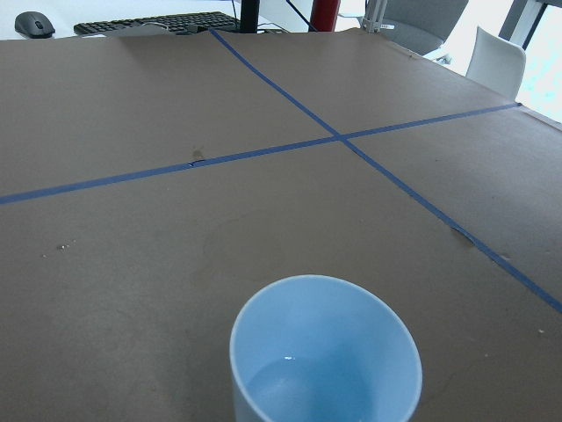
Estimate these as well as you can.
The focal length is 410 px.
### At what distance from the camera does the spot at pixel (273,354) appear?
around 0.231m

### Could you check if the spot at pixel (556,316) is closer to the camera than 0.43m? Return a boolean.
true

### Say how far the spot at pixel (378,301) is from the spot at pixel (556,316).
around 0.212m

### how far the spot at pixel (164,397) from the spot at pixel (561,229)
around 0.407m

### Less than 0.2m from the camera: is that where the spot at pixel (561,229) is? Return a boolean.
false

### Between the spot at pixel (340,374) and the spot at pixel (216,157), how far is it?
around 0.268m

